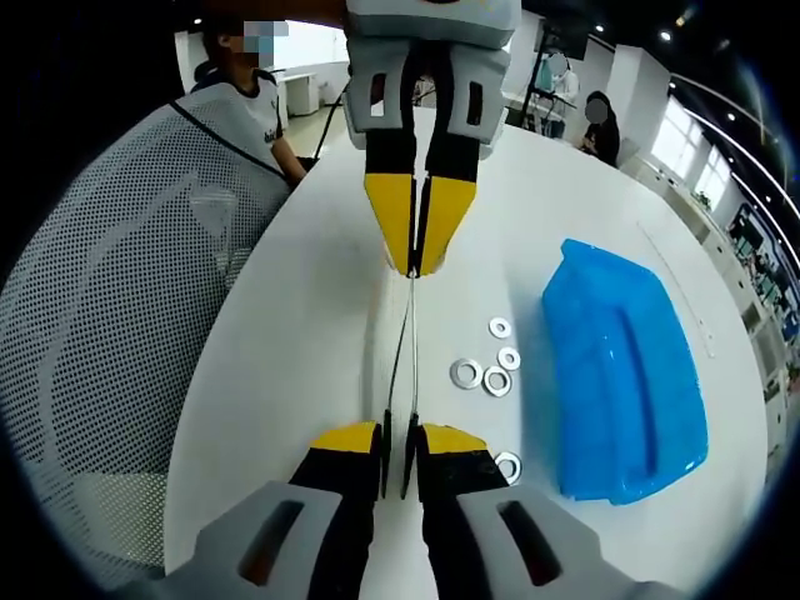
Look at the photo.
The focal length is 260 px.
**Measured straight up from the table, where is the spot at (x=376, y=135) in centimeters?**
10.4

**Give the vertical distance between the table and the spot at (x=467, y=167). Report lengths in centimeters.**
9.6

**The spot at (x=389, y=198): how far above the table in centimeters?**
8.1

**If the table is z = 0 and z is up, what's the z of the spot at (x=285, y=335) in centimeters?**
0.0

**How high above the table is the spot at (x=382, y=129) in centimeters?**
10.7

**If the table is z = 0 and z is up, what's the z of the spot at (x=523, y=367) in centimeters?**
0.0

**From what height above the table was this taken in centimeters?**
13.9

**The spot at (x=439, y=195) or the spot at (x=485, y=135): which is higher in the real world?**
spot at (x=485, y=135)

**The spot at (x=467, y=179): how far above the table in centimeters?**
9.1

